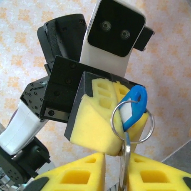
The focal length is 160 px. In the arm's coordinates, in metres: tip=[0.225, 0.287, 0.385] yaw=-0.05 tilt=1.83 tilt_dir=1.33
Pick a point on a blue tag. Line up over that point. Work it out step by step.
Blue tag: at (132, 104)
Spot straight below the gripper: (115, 159)
Gap right in the picture ≈ 0.027 m
Gap up in the picture ≈ 0.006 m
Picture right, in the arm's axes = (cos(yaw), sin(yaw)) = (cos(-0.05), sin(-0.05)) = (0.999, -0.050)
Picture up, in the arm's axes = (-sin(yaw), cos(yaw)) = (0.050, 0.999)
Move = gap right × picture right + gap up × picture up = 0.027 × (0.999, -0.050) + 0.006 × (0.050, 0.999) = (0.027, 0.005) m
Target = tip + move = (0.225, 0.287) + (0.027, 0.005) = (0.252, 0.292) m
Distance to move = √(0.027² + 0.005²) = 0.027 m
Lined up before the move (within 0.02 m)? 0.027 ≥ 0.02, so no
